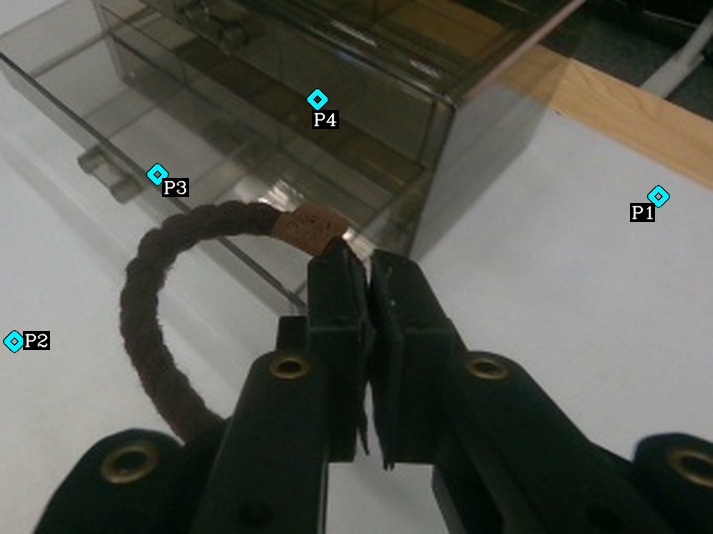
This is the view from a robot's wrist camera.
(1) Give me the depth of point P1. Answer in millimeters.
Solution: 291
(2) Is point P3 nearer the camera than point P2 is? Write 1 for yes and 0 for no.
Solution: 0
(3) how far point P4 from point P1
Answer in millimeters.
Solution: 209
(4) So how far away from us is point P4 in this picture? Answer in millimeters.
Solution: 203
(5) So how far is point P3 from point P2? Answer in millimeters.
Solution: 115
